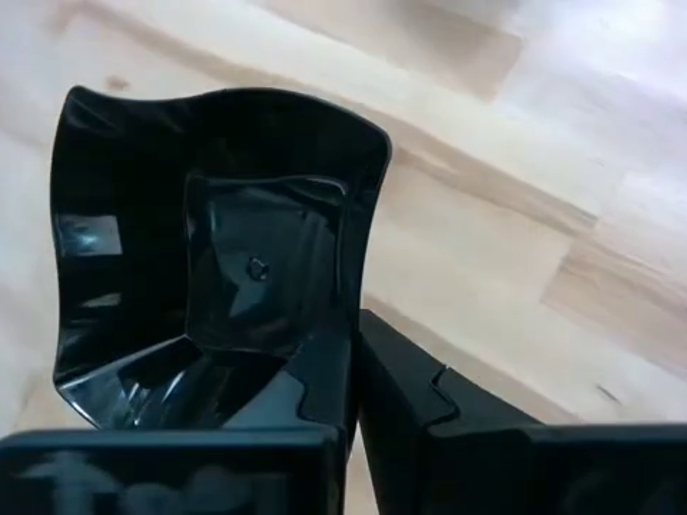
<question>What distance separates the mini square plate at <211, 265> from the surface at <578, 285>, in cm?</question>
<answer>roughly 21.0 cm</answer>
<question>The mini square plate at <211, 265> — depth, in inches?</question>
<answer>roughly 5.3 in</answer>
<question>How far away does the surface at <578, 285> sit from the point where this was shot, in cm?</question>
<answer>roughly 26.1 cm</answer>
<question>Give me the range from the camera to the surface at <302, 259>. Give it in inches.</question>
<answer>roughly 5.0 in</answer>
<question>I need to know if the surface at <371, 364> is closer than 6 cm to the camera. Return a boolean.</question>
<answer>false</answer>
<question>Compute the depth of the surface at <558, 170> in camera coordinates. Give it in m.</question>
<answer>roughly 0.267 m</answer>
